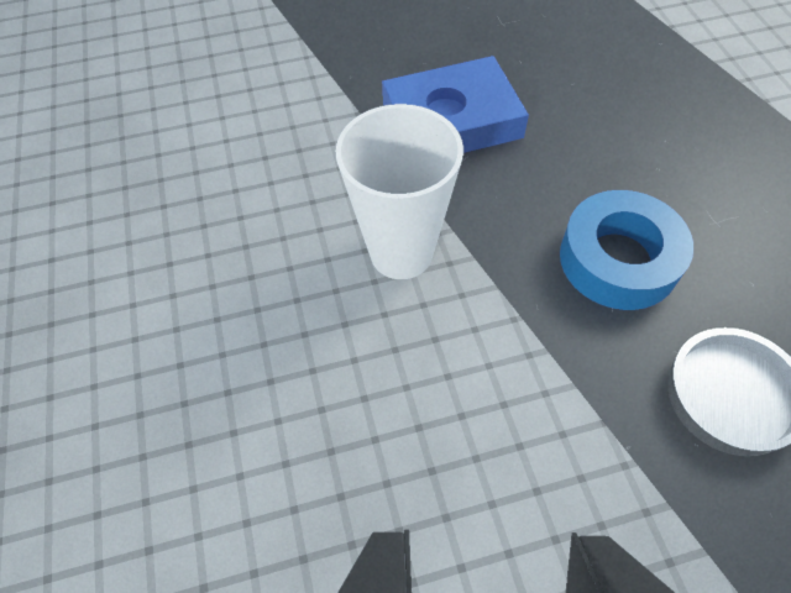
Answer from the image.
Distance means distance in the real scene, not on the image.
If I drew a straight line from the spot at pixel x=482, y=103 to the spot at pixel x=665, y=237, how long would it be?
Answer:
5.0 inches
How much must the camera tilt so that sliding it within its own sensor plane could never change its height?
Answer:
31°
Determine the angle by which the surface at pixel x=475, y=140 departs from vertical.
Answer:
0°
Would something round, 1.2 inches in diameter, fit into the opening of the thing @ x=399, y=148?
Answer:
yes
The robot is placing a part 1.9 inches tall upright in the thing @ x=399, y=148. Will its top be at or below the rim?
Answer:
yes
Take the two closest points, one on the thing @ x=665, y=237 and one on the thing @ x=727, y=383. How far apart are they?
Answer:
1.0 inches
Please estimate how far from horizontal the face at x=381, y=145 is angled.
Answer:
82°
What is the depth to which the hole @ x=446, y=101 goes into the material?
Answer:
0.3 inches
